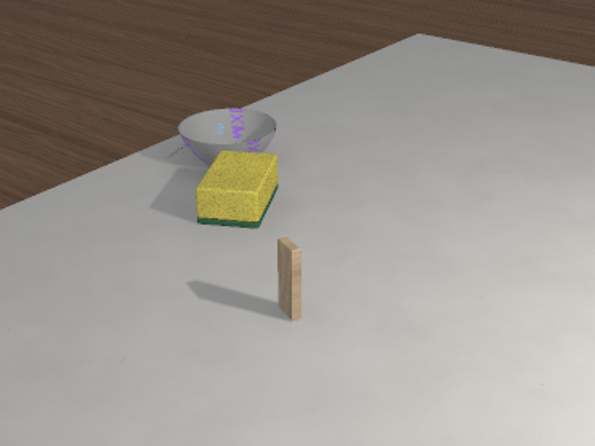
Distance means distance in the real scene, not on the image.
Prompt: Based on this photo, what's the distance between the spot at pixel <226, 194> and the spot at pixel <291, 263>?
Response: 17.2 cm.

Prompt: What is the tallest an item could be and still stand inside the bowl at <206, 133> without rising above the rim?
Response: 3.7 cm.

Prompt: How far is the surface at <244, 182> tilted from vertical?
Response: 90 degrees.

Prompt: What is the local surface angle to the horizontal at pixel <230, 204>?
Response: 90 degrees.

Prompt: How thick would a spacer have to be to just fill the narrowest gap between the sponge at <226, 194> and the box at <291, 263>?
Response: 13.4 cm.

